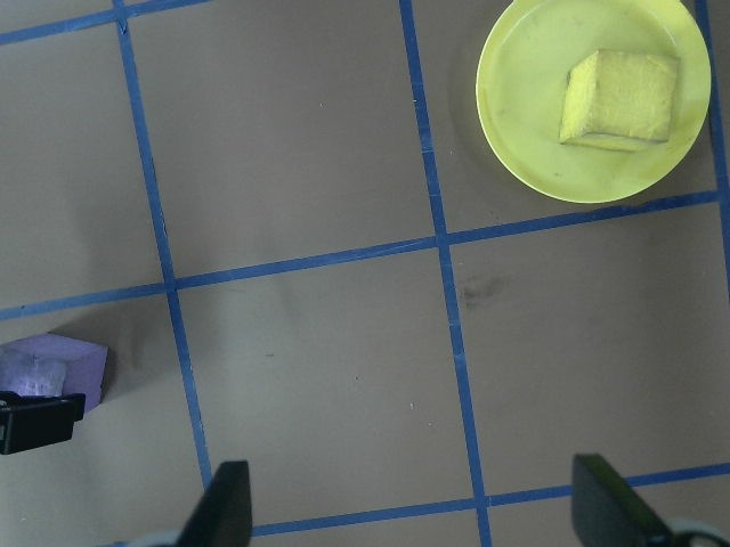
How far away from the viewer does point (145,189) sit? 46.7 centimetres
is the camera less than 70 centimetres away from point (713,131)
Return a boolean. True
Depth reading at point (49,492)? 50.0 centimetres
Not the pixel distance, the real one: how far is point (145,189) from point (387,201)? 21.5 centimetres
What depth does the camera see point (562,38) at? 43.6 centimetres
